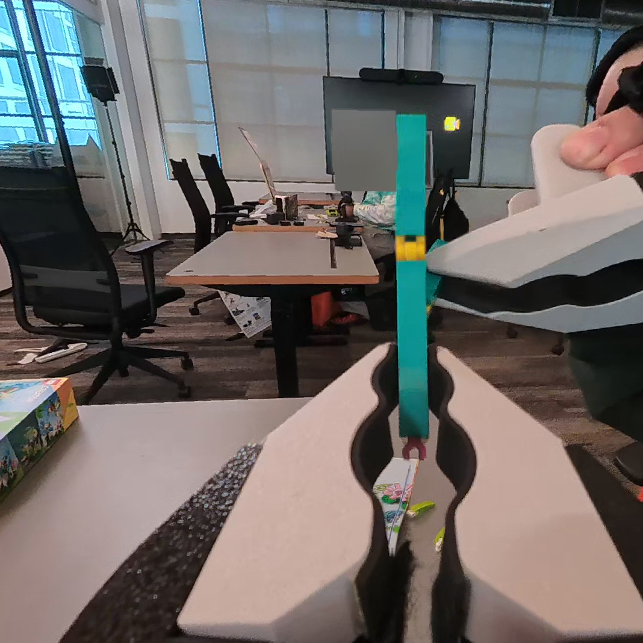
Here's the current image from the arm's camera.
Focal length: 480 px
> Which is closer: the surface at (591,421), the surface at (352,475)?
The surface at (352,475).
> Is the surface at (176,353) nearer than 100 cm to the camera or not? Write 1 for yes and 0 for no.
0
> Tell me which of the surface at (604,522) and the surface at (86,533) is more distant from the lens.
The surface at (86,533).
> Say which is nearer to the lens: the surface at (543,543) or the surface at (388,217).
The surface at (543,543).
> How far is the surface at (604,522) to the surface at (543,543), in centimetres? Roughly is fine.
1 cm.
